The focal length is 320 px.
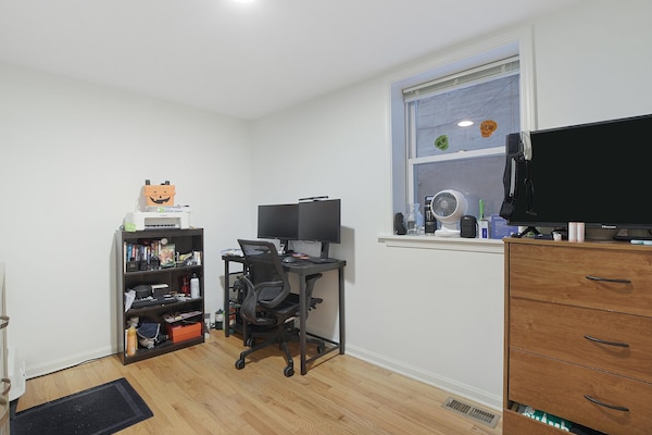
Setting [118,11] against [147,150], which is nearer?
[118,11]

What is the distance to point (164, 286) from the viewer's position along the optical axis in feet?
10.1

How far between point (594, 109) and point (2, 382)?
2.83 m

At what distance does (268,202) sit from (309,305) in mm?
1486

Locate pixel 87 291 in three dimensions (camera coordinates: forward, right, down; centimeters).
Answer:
(285, -207, 65)

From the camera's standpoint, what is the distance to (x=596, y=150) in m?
1.50

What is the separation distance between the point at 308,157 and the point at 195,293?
1.76 metres

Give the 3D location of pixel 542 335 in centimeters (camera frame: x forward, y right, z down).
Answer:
(146, 99, 54)

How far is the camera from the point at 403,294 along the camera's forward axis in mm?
2551

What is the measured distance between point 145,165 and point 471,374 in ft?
10.9

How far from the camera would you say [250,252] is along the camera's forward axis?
2863 mm

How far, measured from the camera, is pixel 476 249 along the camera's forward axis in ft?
7.04

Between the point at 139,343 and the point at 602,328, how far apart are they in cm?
333

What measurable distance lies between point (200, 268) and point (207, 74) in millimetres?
1788

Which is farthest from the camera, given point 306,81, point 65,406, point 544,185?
point 306,81

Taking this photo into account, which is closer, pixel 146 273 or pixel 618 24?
pixel 618 24

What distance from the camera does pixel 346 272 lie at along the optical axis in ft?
9.70

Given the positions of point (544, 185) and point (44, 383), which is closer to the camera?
point (544, 185)

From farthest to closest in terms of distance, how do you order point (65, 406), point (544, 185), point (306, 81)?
point (306, 81) > point (65, 406) > point (544, 185)

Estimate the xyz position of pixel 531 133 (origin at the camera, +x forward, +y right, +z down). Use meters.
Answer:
(1.66, 1.07, -0.44)

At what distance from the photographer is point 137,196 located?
3142 millimetres

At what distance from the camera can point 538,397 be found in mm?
1474

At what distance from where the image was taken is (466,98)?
2.47 meters
